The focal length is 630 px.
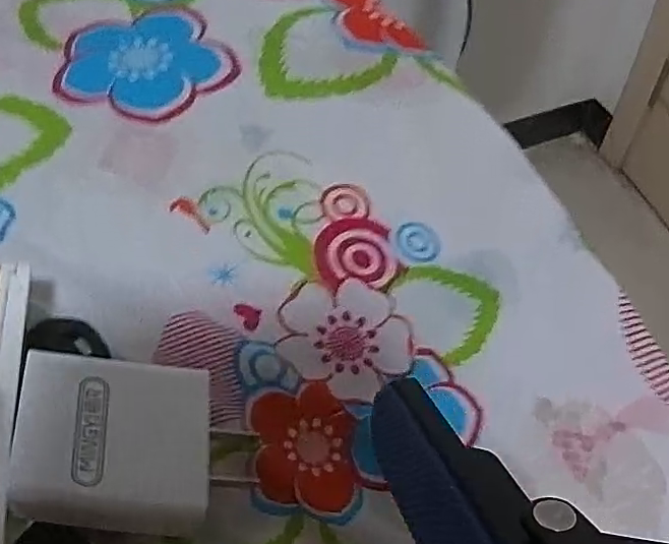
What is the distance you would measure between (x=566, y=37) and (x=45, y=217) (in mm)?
1090

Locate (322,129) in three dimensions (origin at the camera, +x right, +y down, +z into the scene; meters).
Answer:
(-0.004, -0.054, 0.238)

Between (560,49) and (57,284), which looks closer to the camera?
(57,284)

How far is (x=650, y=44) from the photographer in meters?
1.077

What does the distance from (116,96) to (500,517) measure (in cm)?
22.3

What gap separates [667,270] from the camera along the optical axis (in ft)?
3.820

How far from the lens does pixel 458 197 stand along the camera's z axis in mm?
224

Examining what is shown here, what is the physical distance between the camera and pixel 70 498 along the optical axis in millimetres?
124

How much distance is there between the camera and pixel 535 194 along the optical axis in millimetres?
229

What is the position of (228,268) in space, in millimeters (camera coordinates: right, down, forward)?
(-34, -1, 198)

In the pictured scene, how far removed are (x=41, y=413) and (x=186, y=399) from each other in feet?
0.114

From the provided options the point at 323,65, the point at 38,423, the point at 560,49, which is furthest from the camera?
the point at 560,49

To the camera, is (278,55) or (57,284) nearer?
(57,284)

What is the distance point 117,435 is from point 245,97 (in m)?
0.157

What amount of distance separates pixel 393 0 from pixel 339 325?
2.418ft

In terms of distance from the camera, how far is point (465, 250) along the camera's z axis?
0.211 m

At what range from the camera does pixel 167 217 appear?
0.207 metres

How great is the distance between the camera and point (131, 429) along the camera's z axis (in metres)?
0.136

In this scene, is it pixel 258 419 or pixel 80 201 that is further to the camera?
pixel 80 201

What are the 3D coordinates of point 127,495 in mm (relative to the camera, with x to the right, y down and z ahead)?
(-43, 51, 128)

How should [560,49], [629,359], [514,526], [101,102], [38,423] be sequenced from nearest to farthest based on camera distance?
1. [514,526]
2. [38,423]
3. [629,359]
4. [101,102]
5. [560,49]

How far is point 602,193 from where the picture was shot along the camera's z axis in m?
1.259

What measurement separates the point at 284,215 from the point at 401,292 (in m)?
0.048
